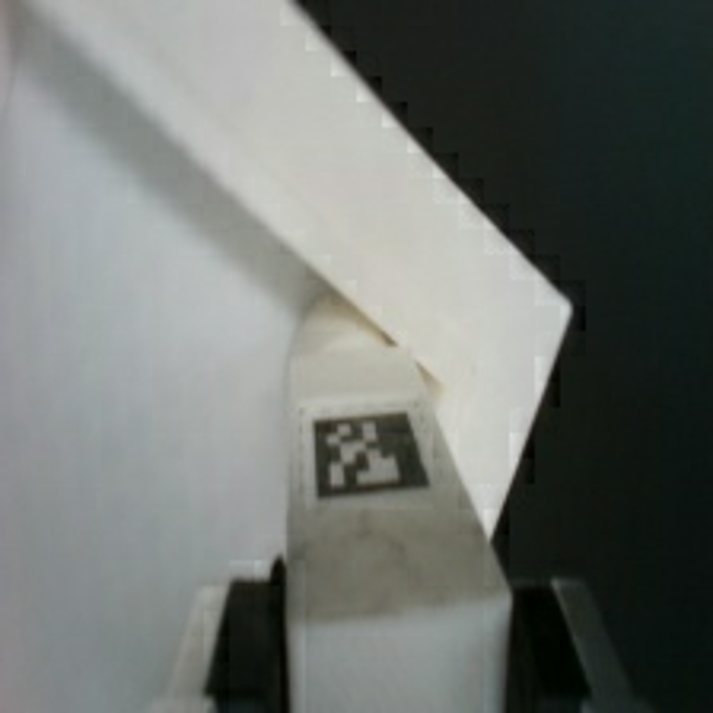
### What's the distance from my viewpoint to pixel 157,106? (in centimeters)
11.7 cm

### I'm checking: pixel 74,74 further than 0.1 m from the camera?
Yes

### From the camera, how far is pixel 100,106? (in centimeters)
13.8 cm

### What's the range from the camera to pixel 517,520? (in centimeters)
18.5 cm

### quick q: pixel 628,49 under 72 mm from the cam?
No

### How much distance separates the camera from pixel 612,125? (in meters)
0.164 m

